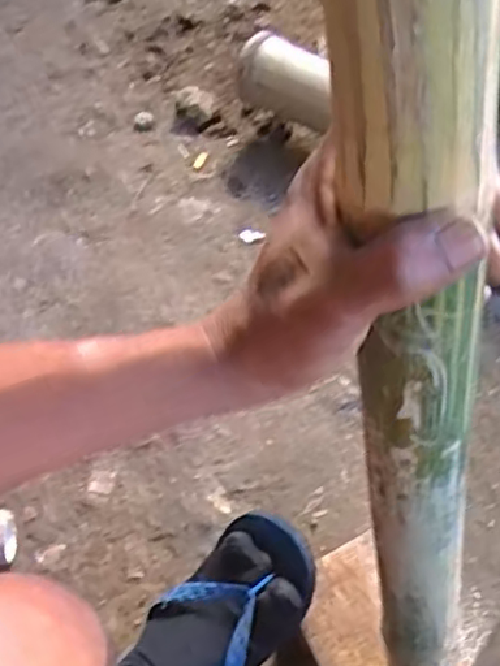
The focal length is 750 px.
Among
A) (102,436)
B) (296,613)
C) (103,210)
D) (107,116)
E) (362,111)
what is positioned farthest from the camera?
(107,116)

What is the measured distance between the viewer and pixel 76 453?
314 millimetres

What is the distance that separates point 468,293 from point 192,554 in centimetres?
49.9

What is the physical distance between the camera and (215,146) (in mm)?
1009

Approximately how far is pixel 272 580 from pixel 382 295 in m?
0.375

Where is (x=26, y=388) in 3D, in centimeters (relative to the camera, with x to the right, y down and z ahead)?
(-8.9, 2.3, 29.6)

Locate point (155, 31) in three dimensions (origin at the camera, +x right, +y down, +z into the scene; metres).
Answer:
(-0.134, -0.419, 1.122)

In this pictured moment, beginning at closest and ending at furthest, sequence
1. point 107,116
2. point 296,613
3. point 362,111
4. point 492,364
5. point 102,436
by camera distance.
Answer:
point 362,111 → point 102,436 → point 296,613 → point 492,364 → point 107,116

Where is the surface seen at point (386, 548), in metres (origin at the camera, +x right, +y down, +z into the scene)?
(0.076, 0.120, 0.405)

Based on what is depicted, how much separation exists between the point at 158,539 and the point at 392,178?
0.544 metres

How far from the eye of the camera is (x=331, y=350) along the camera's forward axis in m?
0.279

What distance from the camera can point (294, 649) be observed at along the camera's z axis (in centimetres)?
66.2

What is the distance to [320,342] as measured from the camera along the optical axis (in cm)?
27.8

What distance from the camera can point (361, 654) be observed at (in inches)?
22.02

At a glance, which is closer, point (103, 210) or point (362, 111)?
point (362, 111)

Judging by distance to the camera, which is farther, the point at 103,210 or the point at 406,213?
the point at 103,210

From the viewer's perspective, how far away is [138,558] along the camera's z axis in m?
0.707

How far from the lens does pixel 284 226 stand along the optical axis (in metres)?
0.296

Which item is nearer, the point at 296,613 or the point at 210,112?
the point at 296,613

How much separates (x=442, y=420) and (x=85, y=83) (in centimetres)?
88.6

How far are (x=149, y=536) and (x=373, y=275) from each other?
1.729 ft

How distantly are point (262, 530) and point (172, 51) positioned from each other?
2.511 ft

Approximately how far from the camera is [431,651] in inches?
18.53
